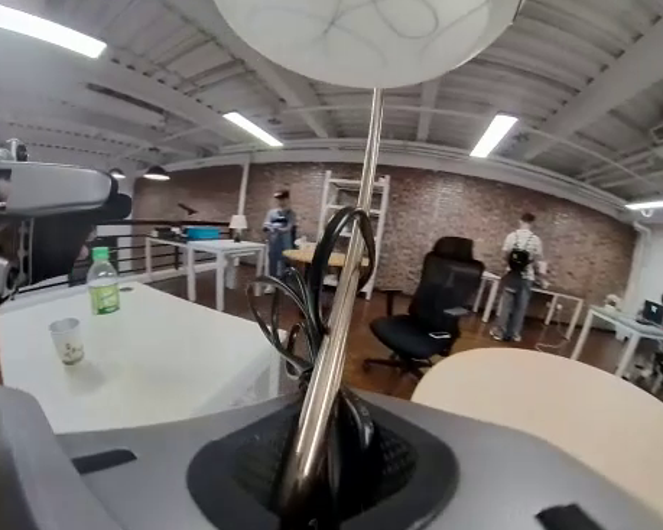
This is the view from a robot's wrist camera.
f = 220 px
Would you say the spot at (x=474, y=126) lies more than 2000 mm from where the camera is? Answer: Yes
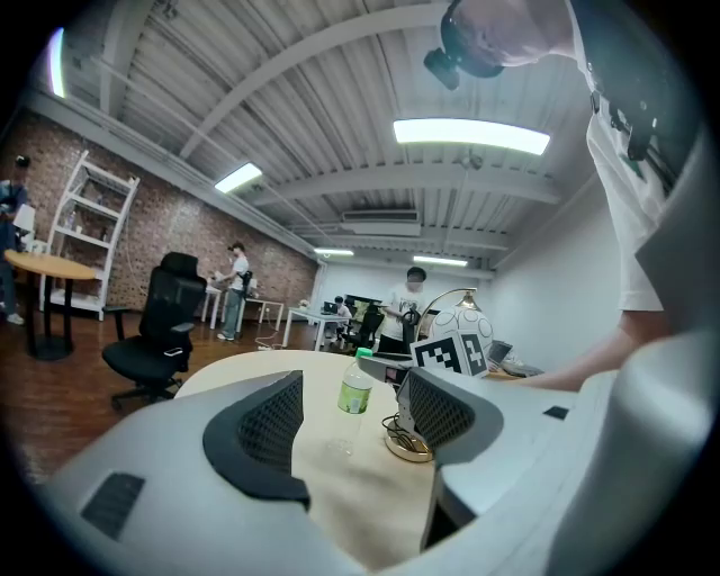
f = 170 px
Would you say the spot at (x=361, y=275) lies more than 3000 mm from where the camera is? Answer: Yes
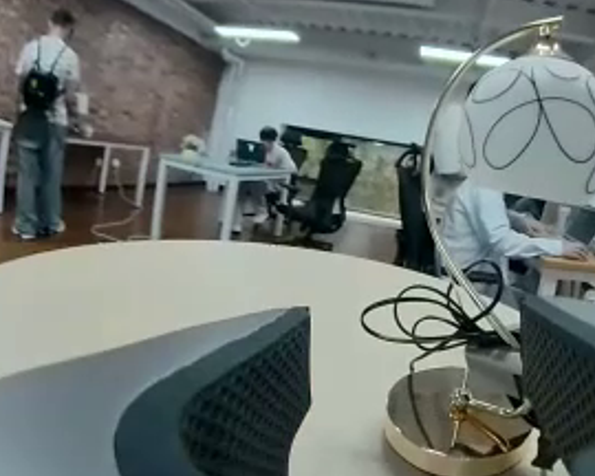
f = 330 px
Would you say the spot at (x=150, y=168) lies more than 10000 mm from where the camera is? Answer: No
